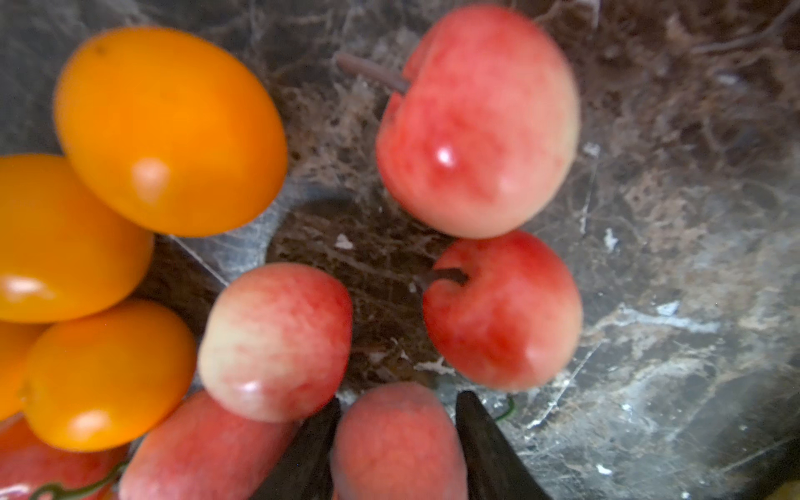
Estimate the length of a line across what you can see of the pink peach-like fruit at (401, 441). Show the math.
Actual size: about 3.3 cm
Edge pixels: (334, 441), (459, 441)
Size in pixels = 459 - 334 = 125 px
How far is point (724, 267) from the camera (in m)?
0.090
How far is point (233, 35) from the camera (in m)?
0.060
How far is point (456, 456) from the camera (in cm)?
7.2
